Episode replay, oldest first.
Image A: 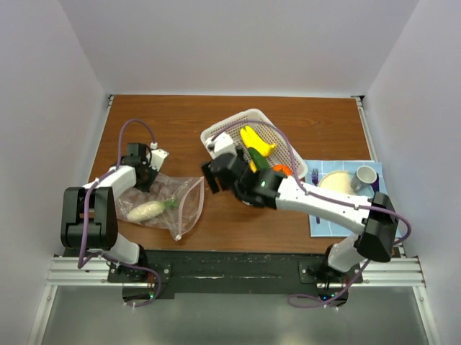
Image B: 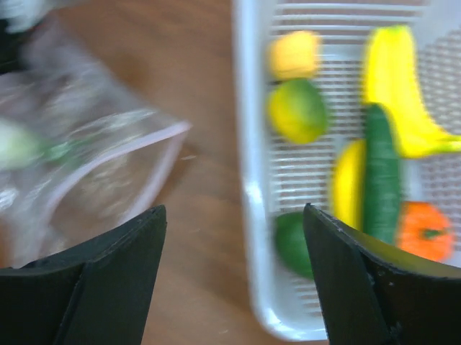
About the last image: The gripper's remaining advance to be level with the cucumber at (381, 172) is 11.0 cm.
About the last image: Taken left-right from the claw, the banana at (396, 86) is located 18.6 cm right.
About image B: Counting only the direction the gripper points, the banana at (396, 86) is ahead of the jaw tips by 20.7 cm.
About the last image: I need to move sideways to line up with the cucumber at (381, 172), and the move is 15.4 cm right.
